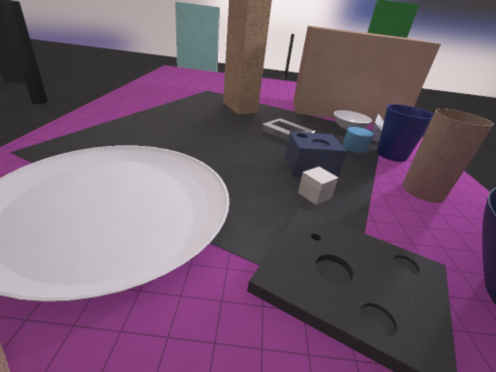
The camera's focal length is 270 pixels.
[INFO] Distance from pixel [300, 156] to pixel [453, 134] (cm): 18.0
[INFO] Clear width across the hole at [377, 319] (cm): 2.6
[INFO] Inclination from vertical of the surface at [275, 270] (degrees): 90
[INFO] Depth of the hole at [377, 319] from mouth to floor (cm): 0.4
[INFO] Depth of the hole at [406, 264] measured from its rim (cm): 0.4
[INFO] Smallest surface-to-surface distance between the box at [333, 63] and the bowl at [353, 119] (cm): 1.2
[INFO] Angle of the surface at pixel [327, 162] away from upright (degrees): 0
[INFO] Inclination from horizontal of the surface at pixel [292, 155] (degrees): 90
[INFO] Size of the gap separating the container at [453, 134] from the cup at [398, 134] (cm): 4.9
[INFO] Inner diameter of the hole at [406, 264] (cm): 2.2
